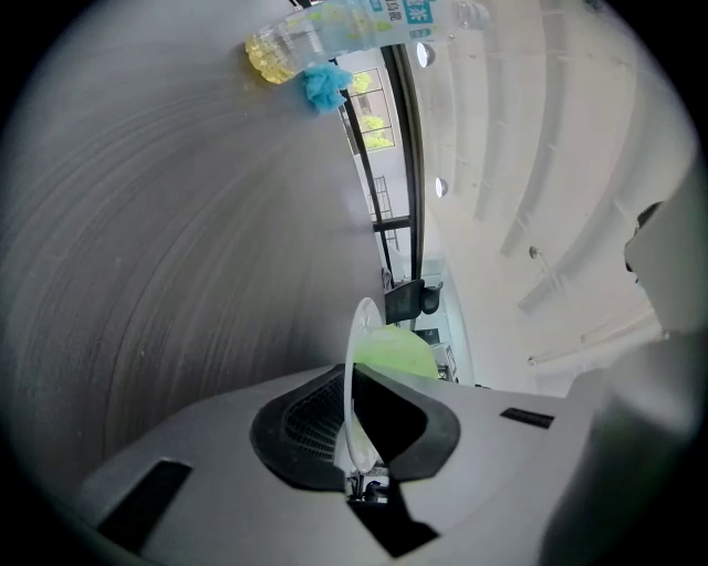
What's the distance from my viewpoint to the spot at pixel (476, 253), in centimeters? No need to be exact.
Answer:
The spot at pixel (476, 253) sits about 395 cm away.
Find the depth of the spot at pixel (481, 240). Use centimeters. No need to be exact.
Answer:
About 394 cm.
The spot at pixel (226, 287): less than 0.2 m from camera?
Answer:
yep
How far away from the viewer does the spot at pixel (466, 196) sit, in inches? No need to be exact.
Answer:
Close to 167 in.
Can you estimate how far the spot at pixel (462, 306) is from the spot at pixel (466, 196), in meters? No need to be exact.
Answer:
Just about 3.38 m.
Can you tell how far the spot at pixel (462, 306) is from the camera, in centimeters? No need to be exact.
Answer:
Estimated at 371 cm.
